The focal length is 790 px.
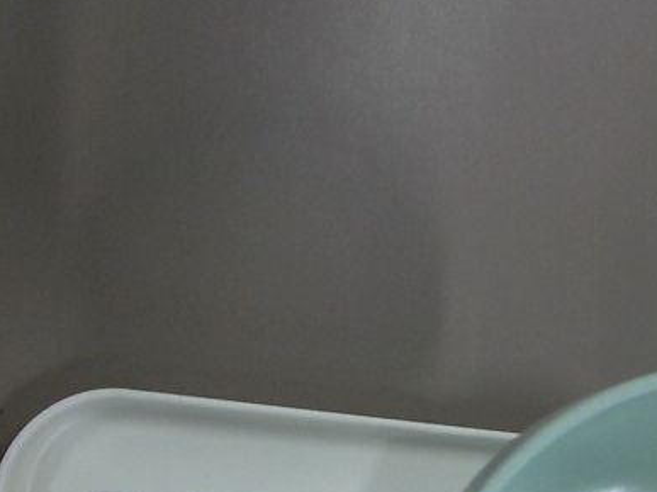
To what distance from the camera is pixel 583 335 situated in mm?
324

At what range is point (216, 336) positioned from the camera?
0.28m

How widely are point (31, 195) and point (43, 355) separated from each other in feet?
0.17

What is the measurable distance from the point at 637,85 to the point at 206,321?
20.9 centimetres

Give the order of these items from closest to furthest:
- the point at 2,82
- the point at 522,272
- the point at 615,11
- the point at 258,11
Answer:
the point at 2,82, the point at 258,11, the point at 522,272, the point at 615,11

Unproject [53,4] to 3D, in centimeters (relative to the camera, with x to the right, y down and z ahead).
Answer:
(-9.3, -8.1, 27.4)

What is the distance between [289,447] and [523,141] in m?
0.15

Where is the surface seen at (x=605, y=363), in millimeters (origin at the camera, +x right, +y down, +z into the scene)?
(116, 49, 326)

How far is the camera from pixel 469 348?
1.013 ft

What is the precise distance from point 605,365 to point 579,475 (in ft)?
0.47

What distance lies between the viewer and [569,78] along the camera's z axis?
331mm

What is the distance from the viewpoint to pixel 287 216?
0.29 metres

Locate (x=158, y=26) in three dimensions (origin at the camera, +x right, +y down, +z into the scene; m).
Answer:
(-0.059, -0.077, 0.284)

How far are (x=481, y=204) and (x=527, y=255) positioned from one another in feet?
0.09

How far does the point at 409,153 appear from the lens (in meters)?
0.31

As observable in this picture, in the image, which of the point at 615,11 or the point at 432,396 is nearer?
the point at 432,396

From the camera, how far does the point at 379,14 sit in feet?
1.01

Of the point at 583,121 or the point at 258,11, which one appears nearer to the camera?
the point at 258,11

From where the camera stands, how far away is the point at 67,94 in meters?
0.27

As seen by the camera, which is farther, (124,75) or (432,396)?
(432,396)

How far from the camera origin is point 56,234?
0.881 feet

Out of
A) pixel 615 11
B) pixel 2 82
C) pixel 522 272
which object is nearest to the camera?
pixel 2 82

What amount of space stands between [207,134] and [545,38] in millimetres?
147
